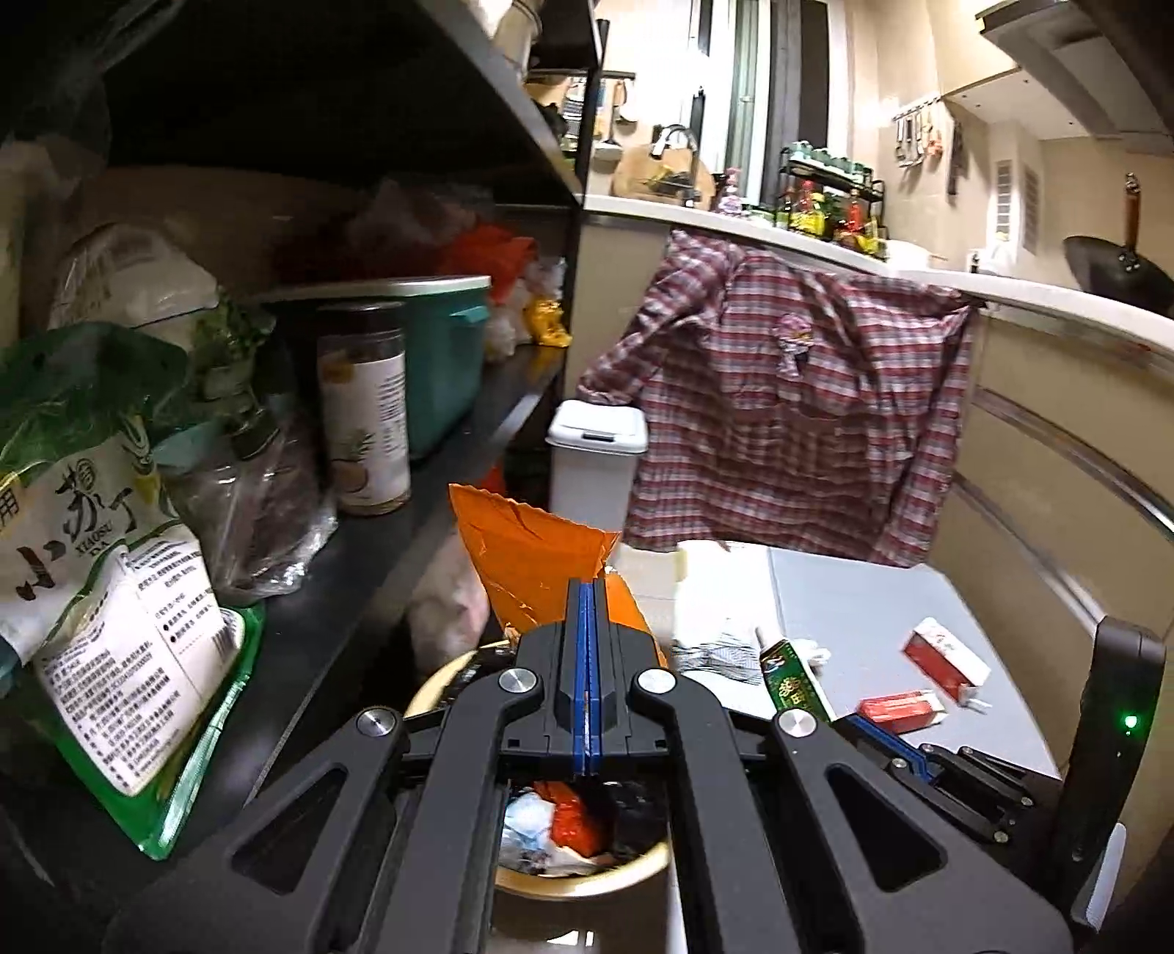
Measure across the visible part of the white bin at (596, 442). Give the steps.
Physical size: about 17.2 cm
Edge pixels: (553, 449), (634, 473)
Size in the image = sqrt((634 - 553)^2 + (473 - 449)^2) = 84 px
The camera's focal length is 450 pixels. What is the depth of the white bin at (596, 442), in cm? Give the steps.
Distance = focal length * physical size / size in the image = 450 * 17.2 / 84 = 92.1 cm
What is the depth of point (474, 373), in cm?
49.9
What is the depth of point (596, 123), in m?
1.267
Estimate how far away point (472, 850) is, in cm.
4.3
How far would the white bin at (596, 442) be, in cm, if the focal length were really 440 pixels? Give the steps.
Distance = focal length * physical size / size in the image = 440 * 17.2 / 84 = 90.1 cm
